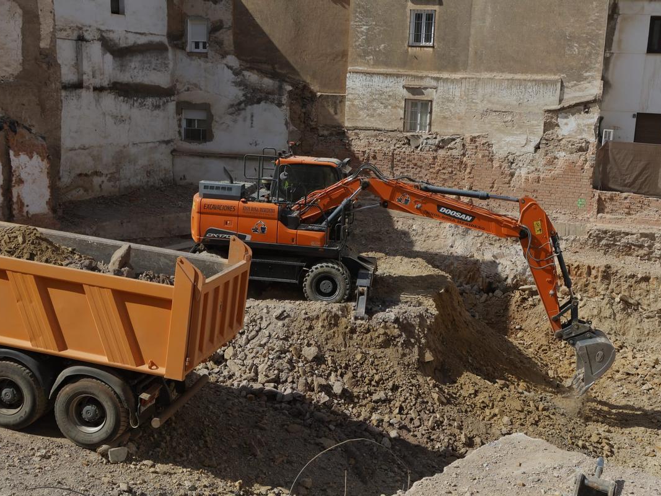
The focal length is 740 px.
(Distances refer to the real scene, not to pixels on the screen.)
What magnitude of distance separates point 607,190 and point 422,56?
20.2 feet

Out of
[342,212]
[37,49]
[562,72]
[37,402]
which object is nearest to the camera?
[37,402]

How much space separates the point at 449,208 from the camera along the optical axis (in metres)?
12.3

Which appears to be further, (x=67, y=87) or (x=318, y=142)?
(x=318, y=142)

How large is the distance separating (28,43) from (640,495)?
14593 millimetres

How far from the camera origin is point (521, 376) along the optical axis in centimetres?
1313

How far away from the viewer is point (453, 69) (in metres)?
20.3

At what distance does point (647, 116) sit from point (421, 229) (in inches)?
284

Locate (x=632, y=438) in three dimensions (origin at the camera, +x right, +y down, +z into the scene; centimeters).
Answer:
(484, 306, 1177)

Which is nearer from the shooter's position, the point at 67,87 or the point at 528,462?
the point at 528,462

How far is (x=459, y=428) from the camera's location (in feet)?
35.5

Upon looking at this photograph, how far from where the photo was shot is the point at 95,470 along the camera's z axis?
753 cm

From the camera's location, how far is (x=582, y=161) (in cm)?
1919

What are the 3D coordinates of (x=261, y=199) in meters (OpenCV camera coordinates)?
(-1.21, -0.84, 13.00)

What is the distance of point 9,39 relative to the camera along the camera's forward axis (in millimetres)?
15447

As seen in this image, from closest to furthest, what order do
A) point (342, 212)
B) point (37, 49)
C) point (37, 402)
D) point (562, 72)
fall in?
point (37, 402) → point (342, 212) → point (37, 49) → point (562, 72)

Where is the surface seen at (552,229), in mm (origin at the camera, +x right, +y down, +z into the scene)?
(3653, -311, 12106)

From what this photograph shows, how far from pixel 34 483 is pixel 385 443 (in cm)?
474

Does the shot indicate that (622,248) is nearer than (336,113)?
Yes

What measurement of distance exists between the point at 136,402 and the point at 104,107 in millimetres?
13500

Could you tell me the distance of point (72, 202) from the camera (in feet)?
61.3

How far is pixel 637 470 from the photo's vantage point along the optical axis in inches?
353

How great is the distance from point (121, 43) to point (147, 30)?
1.20 m
